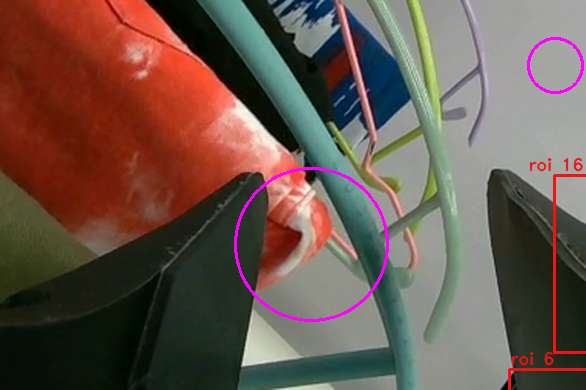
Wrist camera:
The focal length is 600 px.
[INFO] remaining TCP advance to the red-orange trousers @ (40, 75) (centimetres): 9
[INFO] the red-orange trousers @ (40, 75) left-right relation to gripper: left
